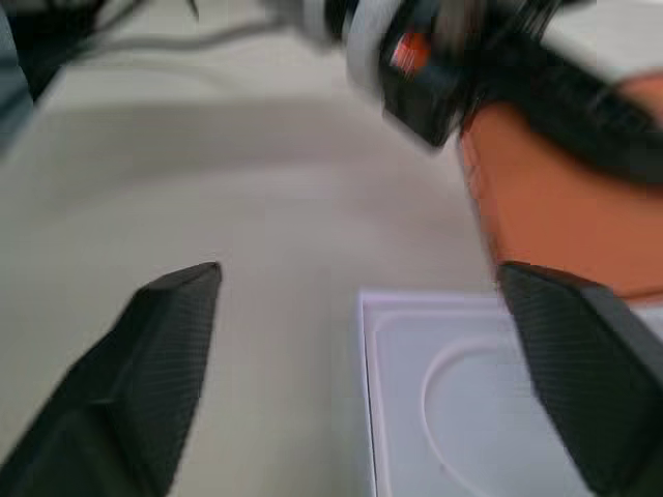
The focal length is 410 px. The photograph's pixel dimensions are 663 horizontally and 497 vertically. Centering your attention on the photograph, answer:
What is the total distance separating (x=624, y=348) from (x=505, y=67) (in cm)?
11.6

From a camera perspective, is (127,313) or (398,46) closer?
(127,313)

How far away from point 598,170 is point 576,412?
100 mm

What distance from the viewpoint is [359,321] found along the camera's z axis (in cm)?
18.0

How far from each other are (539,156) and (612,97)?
0.03 metres

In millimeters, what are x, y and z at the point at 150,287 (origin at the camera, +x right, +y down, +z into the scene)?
(-33, 7, 77)

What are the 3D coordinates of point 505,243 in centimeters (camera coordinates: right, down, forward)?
(6.3, -0.2, 14.2)

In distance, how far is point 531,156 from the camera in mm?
146

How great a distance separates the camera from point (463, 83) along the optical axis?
0.14 meters

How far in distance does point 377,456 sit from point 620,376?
10.6cm

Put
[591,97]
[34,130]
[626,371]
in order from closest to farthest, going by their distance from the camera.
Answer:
[626,371] → [591,97] → [34,130]

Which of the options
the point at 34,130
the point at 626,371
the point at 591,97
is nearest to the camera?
the point at 626,371

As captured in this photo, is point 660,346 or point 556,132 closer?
point 660,346

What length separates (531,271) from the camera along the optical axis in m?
0.09

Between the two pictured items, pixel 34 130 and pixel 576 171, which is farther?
pixel 34 130

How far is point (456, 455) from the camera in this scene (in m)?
0.15

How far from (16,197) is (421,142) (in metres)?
0.21

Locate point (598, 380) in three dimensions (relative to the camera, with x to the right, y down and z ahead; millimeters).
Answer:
(44, 22, 66)

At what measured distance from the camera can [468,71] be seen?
0.14 m

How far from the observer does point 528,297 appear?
0.09 m

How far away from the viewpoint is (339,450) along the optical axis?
147 mm

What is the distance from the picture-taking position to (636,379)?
5.9 centimetres

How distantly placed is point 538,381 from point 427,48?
0.11 meters
